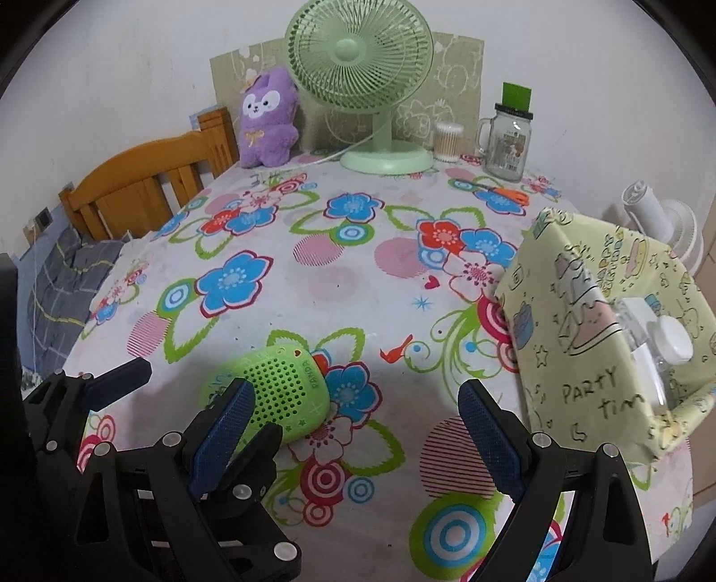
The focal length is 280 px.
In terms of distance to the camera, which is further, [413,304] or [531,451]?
[413,304]

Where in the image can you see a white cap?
[671, 343]

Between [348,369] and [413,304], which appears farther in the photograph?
[413,304]

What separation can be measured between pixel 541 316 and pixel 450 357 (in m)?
0.07

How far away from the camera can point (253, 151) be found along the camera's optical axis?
457 mm

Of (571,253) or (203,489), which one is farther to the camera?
(571,253)

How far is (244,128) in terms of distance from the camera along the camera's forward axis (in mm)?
431

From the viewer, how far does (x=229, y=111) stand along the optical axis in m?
0.48

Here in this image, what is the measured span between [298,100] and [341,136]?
0.13 m

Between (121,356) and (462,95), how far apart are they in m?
0.70

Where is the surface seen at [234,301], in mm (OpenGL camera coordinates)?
(-112, 5, -237)

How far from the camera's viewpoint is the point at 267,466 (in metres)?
0.10

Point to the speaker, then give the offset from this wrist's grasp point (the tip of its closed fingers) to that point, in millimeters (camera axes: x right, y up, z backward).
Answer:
[287, 394], offset (-46, -20, -40)

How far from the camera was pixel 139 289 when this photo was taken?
260 millimetres

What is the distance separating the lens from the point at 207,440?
7.0 cm

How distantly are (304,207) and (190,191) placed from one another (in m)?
0.50

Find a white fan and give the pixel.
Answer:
(662, 220)

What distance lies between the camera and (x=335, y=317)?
0.717 ft

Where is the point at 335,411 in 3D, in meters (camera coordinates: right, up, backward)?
(-0.013, -0.067, -0.167)

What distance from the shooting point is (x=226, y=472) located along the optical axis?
0.269 ft
